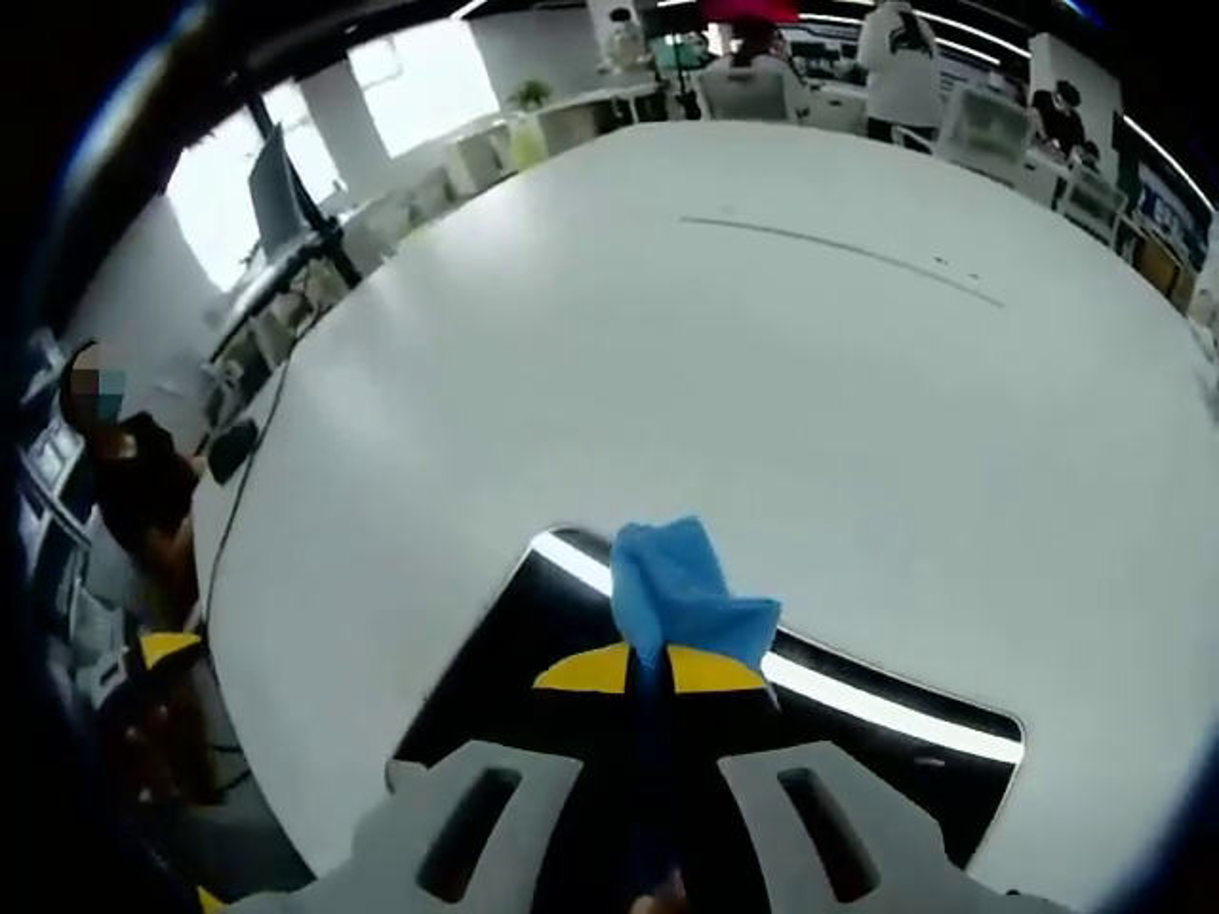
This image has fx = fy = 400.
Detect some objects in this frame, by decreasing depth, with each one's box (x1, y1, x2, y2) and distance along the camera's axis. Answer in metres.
- white office chair: [413, 168, 455, 225], 3.544 m
- white office chair: [446, 124, 509, 198], 3.272 m

